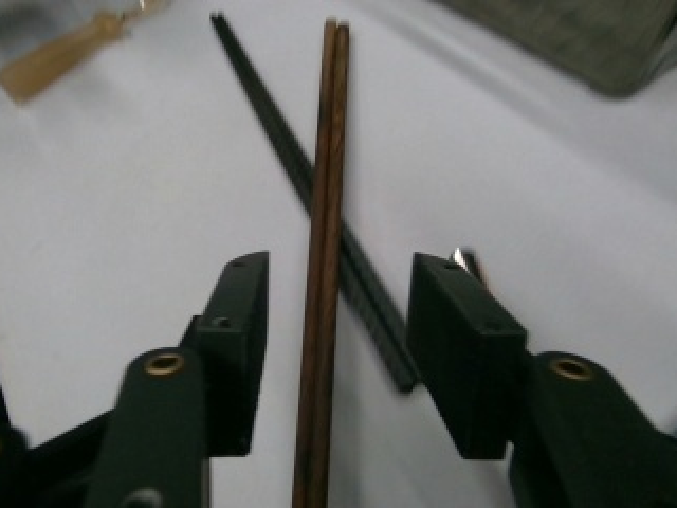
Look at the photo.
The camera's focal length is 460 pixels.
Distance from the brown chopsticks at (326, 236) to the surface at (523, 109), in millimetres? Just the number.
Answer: 103
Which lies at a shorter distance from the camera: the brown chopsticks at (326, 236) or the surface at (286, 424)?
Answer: surface at (286, 424)
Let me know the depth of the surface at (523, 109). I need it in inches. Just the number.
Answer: 8.0
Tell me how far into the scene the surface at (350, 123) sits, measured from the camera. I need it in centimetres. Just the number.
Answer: 21.2
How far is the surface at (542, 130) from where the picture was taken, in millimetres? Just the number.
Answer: 197
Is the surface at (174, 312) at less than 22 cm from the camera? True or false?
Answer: true
